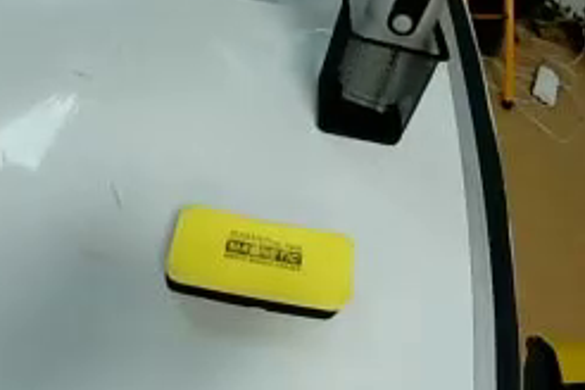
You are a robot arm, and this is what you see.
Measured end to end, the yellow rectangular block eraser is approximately 0.11 meters.
